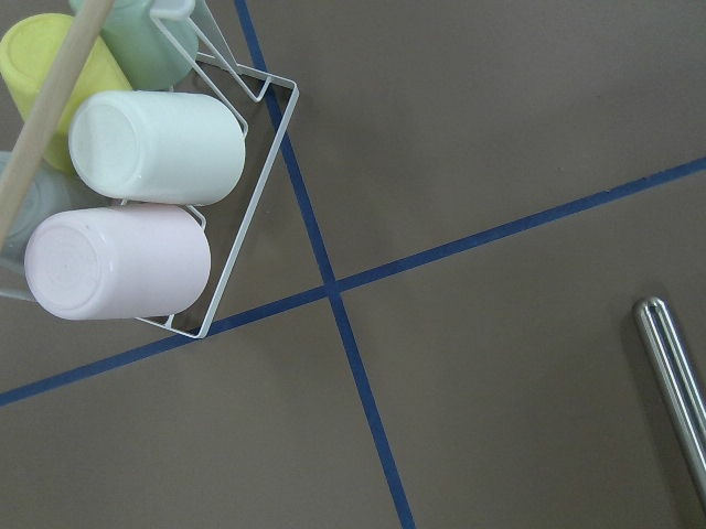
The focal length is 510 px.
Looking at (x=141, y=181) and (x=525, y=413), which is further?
(x=525, y=413)

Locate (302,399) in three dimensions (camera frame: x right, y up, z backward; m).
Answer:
(-0.040, -0.104, -0.404)

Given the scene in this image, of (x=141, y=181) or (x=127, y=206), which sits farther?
(x=127, y=206)

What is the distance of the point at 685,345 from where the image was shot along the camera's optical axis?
388mm

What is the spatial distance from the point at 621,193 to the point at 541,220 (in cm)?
6.7

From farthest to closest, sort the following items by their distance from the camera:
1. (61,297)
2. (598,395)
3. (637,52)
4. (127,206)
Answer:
1. (637,52)
2. (598,395)
3. (127,206)
4. (61,297)

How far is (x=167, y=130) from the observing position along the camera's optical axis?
28.5 centimetres

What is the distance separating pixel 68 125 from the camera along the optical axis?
0.294 meters

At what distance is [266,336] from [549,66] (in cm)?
32.5

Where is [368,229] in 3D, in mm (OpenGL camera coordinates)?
(13, 31, -421)

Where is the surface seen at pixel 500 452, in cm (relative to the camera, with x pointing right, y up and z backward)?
(11.0, -13.9, -38.7)

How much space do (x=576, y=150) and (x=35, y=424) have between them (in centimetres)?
49.5

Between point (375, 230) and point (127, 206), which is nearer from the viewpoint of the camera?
point (127, 206)

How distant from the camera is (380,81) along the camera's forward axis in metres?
0.439

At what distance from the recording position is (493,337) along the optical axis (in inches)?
15.74

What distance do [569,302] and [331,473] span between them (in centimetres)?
22.7

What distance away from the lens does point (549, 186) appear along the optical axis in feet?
1.358

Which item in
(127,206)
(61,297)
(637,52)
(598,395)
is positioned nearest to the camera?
(61,297)

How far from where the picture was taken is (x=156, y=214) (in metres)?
0.309

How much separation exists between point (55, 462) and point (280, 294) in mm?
226

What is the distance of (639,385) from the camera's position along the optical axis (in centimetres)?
38.6

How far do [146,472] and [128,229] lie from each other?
225mm

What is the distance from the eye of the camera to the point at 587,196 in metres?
0.411
